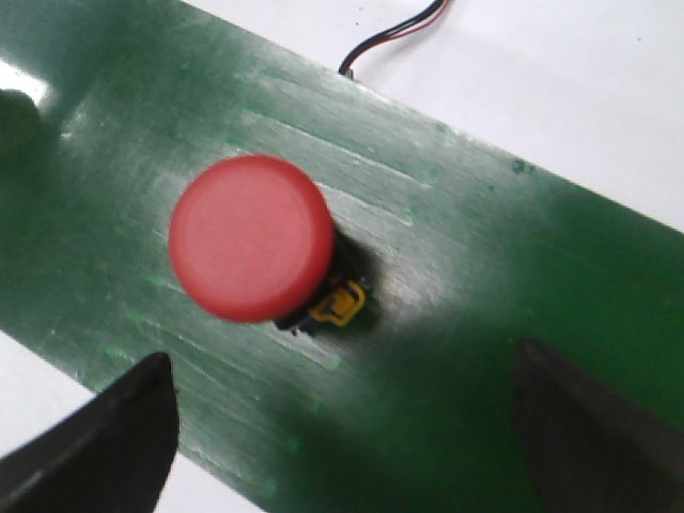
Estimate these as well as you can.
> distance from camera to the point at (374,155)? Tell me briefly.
Looks like 19.2cm.
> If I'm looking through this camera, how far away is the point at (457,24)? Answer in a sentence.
It's about 27.1cm away.
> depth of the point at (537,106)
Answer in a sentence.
It's roughly 25.9cm from the lens.
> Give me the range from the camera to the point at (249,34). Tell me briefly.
Estimated at 20.7cm.
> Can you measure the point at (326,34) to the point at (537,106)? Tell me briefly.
Around 11.4cm, point to point.
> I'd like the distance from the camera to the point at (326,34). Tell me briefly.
Maybe 28.0cm.
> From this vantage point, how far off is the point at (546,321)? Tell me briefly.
Estimated at 17.6cm.
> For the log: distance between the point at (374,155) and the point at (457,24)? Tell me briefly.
roughly 12.2cm
